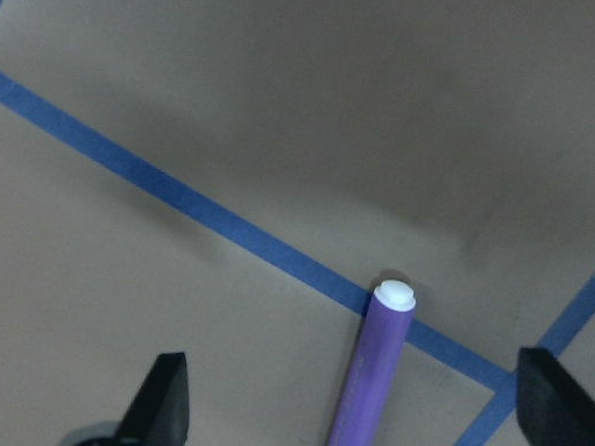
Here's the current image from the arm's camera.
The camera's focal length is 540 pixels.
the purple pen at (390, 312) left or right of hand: right
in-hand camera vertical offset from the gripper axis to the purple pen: 0.3 centimetres up
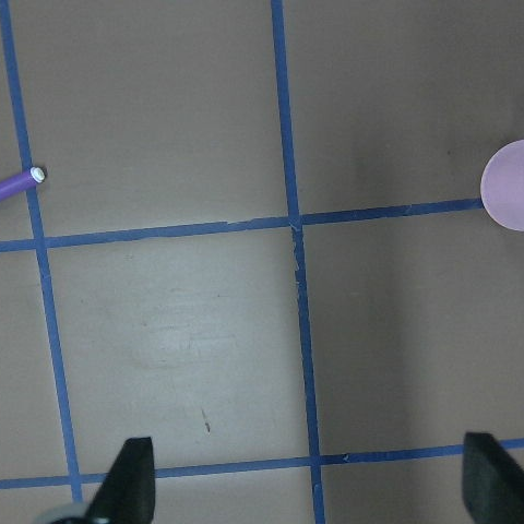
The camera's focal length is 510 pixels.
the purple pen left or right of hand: left
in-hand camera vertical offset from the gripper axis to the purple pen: 9.9 centimetres up
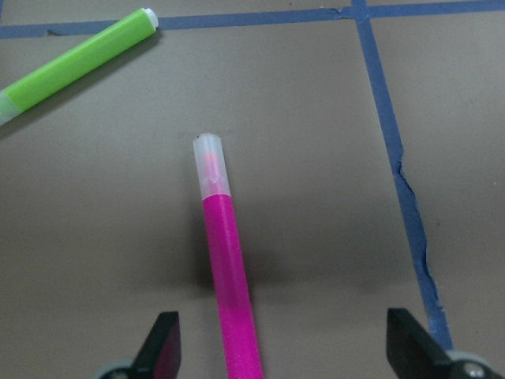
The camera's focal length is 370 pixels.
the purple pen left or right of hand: left
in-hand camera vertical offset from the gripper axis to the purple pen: 1.1 centimetres up
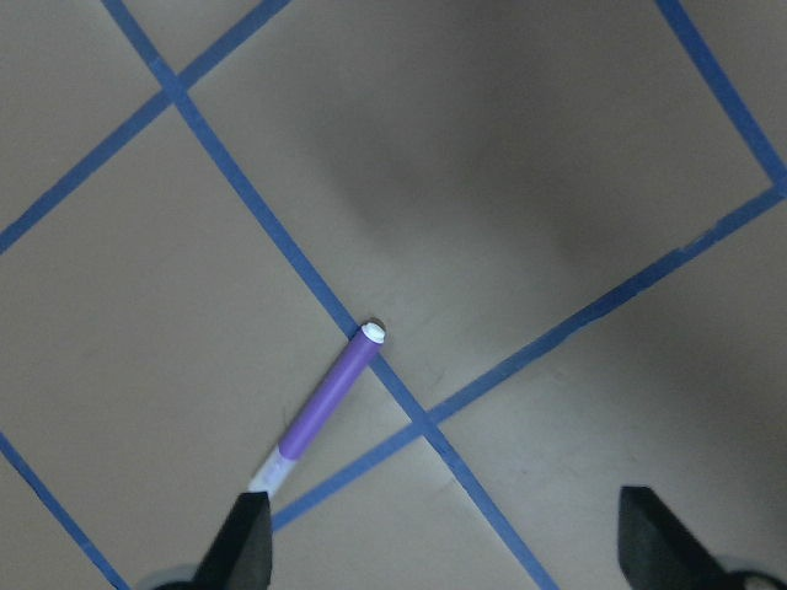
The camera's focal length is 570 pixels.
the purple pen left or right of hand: left
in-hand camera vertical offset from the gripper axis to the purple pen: 1.1 centimetres up
